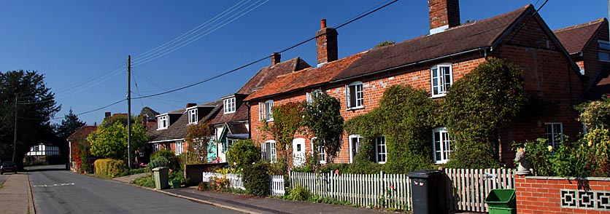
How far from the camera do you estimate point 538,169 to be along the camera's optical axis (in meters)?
10.6

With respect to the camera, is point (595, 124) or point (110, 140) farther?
point (110, 140)

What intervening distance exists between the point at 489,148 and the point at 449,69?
3.22m

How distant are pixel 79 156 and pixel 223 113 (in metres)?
23.9

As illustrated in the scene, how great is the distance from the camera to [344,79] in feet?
67.9

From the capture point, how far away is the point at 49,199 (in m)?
21.7

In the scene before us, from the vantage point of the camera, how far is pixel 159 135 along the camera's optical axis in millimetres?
49656

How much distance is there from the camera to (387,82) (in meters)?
18.6

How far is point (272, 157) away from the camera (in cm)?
2581

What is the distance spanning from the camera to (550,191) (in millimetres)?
9875

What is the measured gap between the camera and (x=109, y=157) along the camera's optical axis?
44750mm

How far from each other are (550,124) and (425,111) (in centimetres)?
410

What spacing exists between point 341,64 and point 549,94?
9975mm

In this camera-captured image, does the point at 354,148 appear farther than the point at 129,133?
No

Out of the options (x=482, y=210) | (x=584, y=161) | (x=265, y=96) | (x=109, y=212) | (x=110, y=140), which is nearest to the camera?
(x=584, y=161)

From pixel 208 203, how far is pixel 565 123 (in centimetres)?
1286

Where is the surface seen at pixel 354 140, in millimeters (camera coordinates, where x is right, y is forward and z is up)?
(2086, 20328, -1386)

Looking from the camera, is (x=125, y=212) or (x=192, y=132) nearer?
(x=125, y=212)

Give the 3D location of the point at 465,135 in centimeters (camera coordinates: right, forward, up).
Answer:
(485, 1473, -87)

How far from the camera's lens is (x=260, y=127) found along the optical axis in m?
26.5

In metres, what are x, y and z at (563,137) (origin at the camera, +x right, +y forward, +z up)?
(8.67, 16.33, -1.04)

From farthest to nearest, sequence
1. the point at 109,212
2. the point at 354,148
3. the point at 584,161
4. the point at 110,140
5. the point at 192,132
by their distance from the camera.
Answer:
the point at 110,140, the point at 192,132, the point at 354,148, the point at 109,212, the point at 584,161

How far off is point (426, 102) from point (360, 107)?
387 cm
